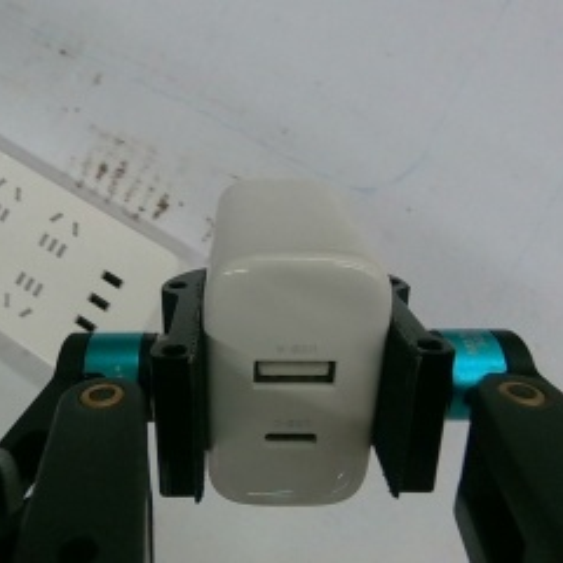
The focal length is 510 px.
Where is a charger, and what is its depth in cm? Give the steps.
Position in the image: (299, 299)
Edges: (207, 342), (383, 342)
Size in the image = 383 - 207 = 176 px
Physical size ≈ 3.0 cm
Distance = focal length · physical size / size in the image = 510 · 3.0 / 176 = 8.7 cm
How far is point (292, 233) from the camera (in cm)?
9.0
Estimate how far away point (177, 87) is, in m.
0.312
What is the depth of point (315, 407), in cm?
9.1
